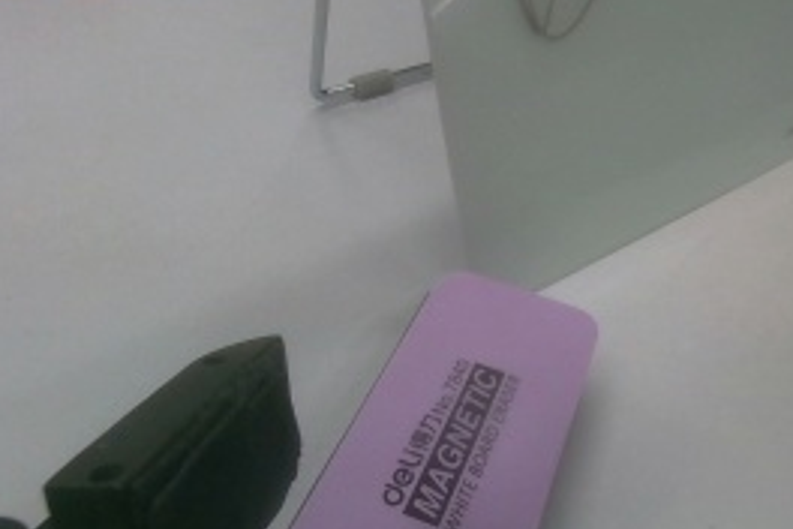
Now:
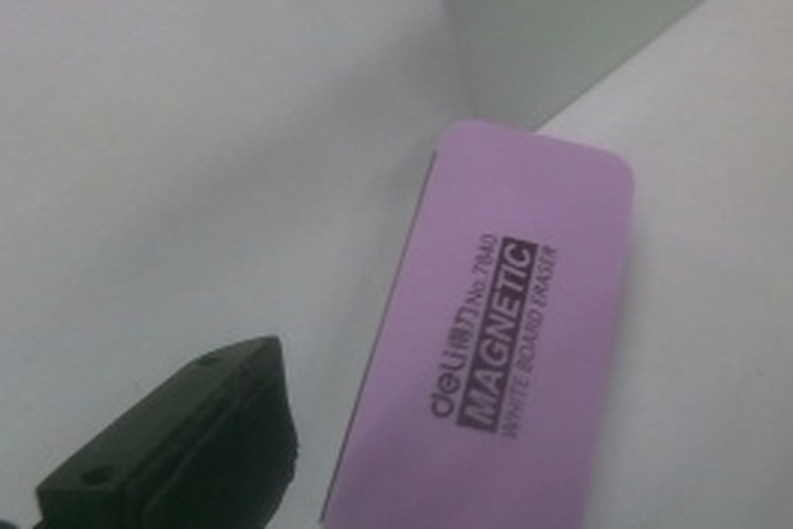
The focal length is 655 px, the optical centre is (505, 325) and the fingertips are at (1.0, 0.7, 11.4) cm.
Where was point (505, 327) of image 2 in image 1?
[463, 436]
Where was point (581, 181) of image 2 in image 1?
[551, 328]
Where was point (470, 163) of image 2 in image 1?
[456, 303]
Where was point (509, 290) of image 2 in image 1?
[472, 406]
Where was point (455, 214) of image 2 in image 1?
[435, 342]
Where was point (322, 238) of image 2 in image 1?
[320, 359]
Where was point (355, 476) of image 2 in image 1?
out of view
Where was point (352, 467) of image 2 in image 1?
out of view
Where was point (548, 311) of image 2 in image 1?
[504, 427]
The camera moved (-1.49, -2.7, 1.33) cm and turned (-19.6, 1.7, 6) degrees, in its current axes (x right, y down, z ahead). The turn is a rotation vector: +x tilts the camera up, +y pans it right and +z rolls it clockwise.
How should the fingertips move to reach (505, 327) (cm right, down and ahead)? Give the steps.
In image 1: (463, 436)
Lens distortion: small
Corrected for the turn = (463, 436) rotated by (19.6, -1.7, -6) degrees = (443, 215)
Shift in y = 215 - 327 = -112 px
Pixels from centre = 215 - 325 = -110 px
Depth = (focal length * move down - pixels from centre * move ahead) / shift = (655 * (-2.7) - (-110) * 1.33) / (-112) = (-1768.5 - (-146.3)) / (-112) = -1622.2 / (-112) = 14.5 cm
Right of the camera = (x - centre x) * depth / focal length = (505 - 505) * 14.5 / 655 = 0.0 cm
Down from the camera = (y - centre y) * depth / focal length = (327 - 325) * 14.5 / 655 = 0.0 cm
From the fingertips = (right, down, depth) - fingertips = (0.0, 0.0, 14.5) - (1.0, 0.7, 11.4) = (-1.0, -0.7, 3.1) cm
Between the fingers? no
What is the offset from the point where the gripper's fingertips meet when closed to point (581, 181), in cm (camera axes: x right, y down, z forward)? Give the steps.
In image 1: (551, 328)
Lens distortion: small
Corrected for the turn = (551, 328) rotated by (19.6, -1.7, -6) degrees = (521, 92)
Shift in y = 92 - 181 = -89 px
Pixels from centre = 92 - 325 = -233 px
Depth = (focal length * move down - pixels from centre * move ahead) / shift = (655 * (-2.7) - (-233) * 1.33) / (-89) = (-1768.5 - (-309.89)) / (-89) = -1458.61 / (-89) = 16.4 cm
Right of the camera = (x - centre x) * depth / focal length = (581 - 505) * 16.4 / 655 = 1.9 cm
Down from the camera = (y - centre y) * depth / focal length = (181 - 325) * 16.4 / 655 = -3.6 cm
From the fingertips = (right, down, depth) - fingertips = (1.9, -3.6, 16.4) - (1.0, 0.7, 11.4) = (0.9, -4.3, 5.0) cm
Between the fingers? no
